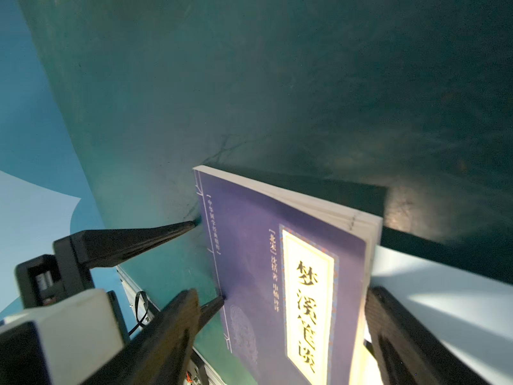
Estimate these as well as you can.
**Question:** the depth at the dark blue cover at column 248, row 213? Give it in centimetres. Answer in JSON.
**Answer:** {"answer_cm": 13.1}

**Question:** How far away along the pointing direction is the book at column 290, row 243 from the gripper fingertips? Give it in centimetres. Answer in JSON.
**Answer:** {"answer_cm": 2.5}

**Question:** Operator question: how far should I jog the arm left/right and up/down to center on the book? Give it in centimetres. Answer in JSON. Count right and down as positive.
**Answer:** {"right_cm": 0.7, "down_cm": -1.2}

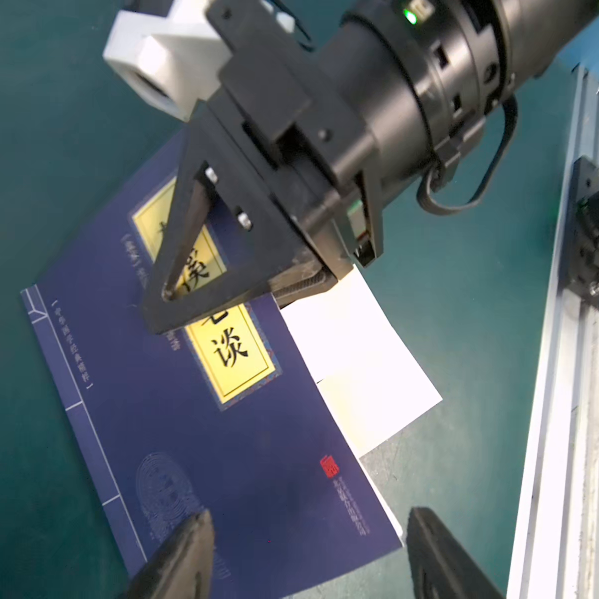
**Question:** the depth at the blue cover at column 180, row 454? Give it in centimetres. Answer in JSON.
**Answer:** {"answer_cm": 15.0}

